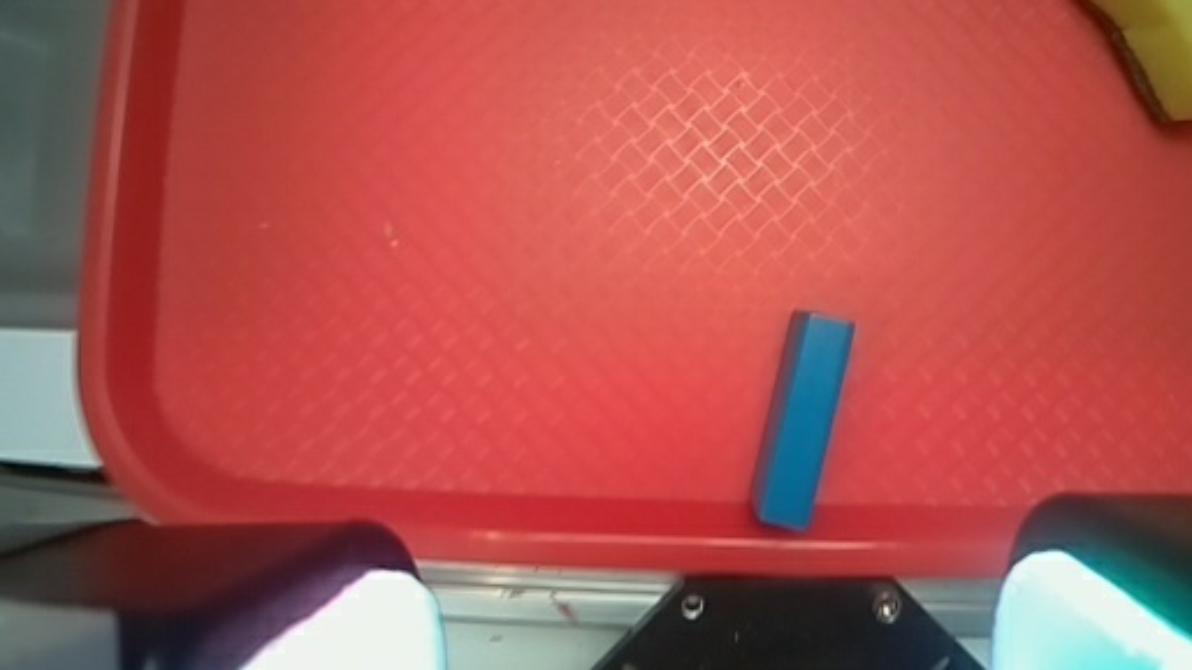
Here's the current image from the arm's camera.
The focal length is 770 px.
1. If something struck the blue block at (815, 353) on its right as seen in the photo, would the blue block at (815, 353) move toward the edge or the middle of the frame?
the middle
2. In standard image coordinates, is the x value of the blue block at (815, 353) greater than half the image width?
yes
